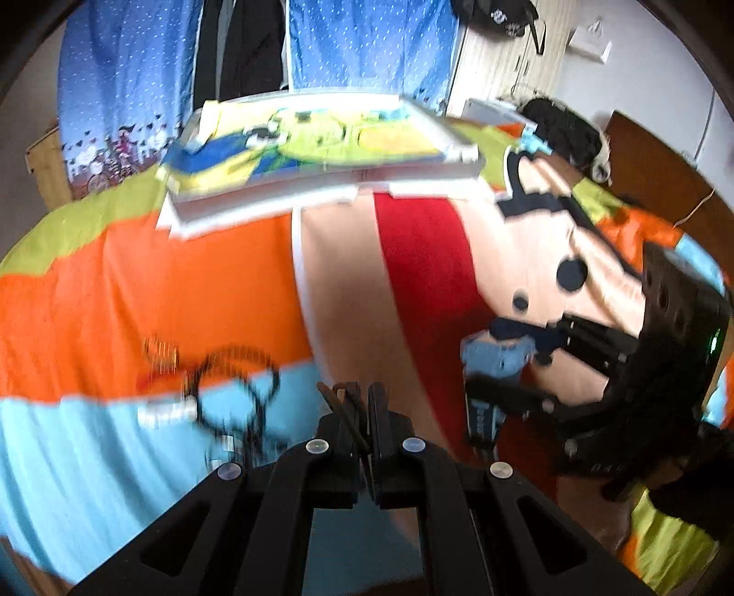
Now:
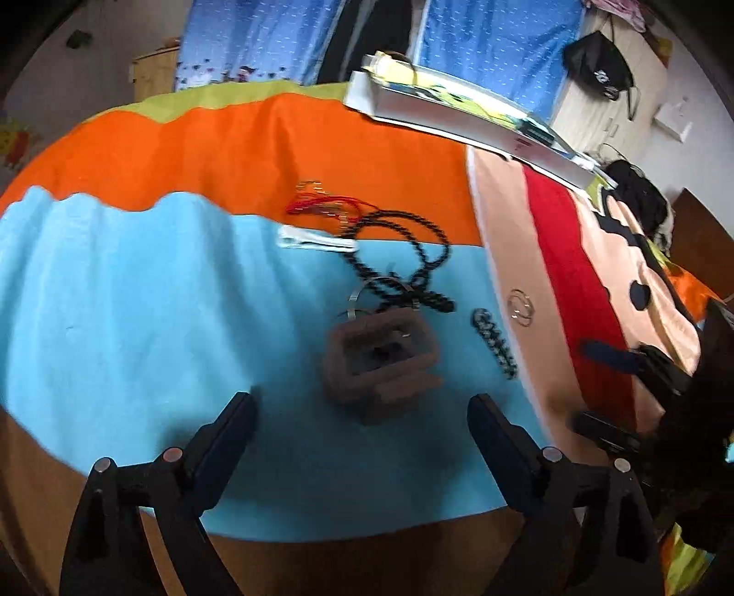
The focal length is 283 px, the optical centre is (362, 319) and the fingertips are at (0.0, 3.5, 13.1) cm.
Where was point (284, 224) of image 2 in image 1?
[141, 402]
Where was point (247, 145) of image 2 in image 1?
[92, 309]
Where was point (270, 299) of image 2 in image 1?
[153, 478]
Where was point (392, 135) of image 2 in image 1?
[206, 246]
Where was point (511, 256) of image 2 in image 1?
[354, 344]
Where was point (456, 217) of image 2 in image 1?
[284, 327]
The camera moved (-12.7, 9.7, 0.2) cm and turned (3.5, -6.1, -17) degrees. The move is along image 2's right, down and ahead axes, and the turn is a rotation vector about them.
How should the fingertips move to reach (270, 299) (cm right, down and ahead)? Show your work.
Match in image 1: (153, 478)
Lens distortion: too large to triangulate
Depth ≈ 16.3 cm
Right of the camera ≈ -5.5 cm
Down from the camera ≈ -1.2 cm
From the fingertips = (right, down, depth) − fingertips = (-5.5, -1.2, 16.3) − (0.0, 3.5, 13.1) = (-5.5, -4.7, 3.2) cm
Between the fingers? no
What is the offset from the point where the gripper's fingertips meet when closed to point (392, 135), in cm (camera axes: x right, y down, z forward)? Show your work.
Match in image 1: (206, 246)
Lens distortion: too large to triangulate
Depth ≈ 24.5 cm
Right of the camera ≈ 3.0 cm
Down from the camera ≈ -18.9 cm
From the fingertips = (right, down, depth) − fingertips = (3.0, -18.9, 24.5) − (0.0, 3.5, 13.1) = (3.0, -22.4, 11.4) cm
Between the fingers? no
